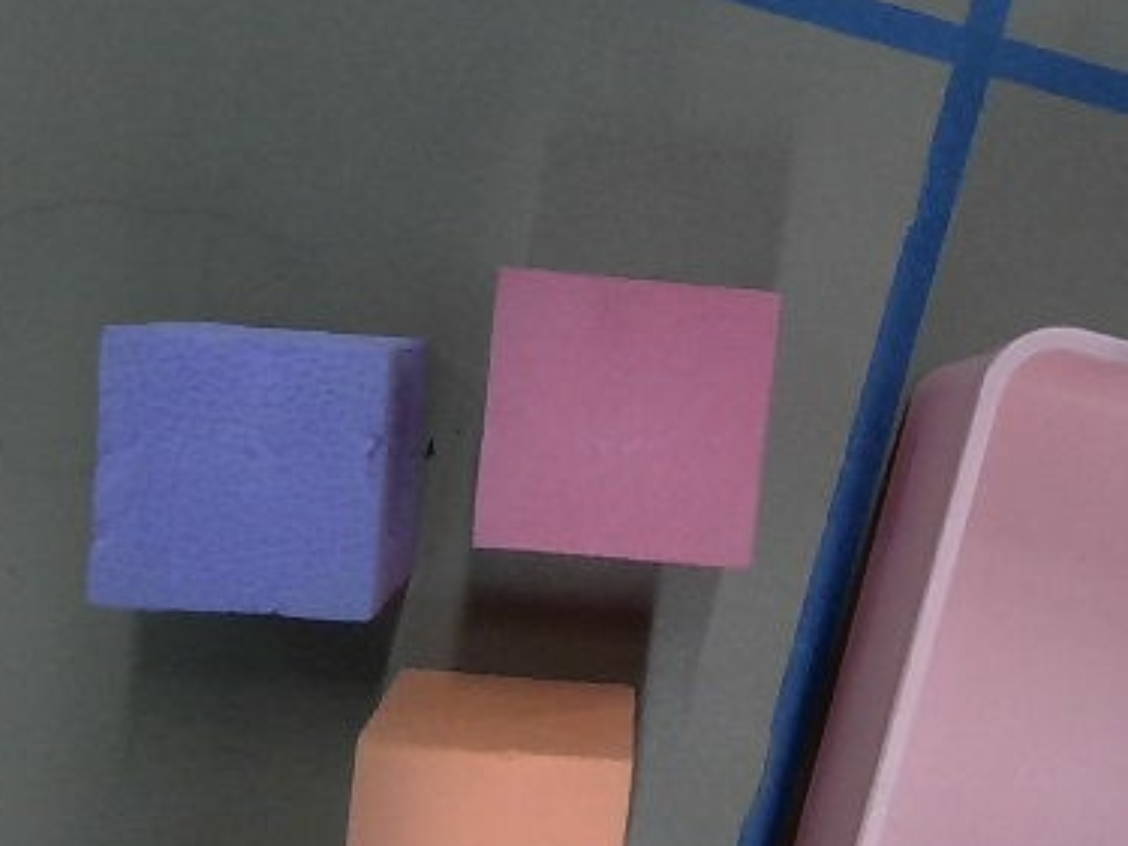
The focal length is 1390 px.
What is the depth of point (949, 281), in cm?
35.6
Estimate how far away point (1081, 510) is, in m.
0.36
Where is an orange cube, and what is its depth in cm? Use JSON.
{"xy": [494, 778], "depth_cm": 29.9}
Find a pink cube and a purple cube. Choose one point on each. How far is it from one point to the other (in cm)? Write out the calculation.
Pink cube: pixel (627, 407), depth ≈ 29.4 cm
Purple cube: pixel (260, 453), depth ≈ 28.9 cm
Offset in the image plane ≈ 7.6 cm
Depth offset = 29.4 - 28.9 = 0.5 cm
Straight-line distance = √(offset in the image plane² + depth offset²) = √(7.6² + 0.5²) = 7.6 cm
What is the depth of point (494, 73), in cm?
34.4
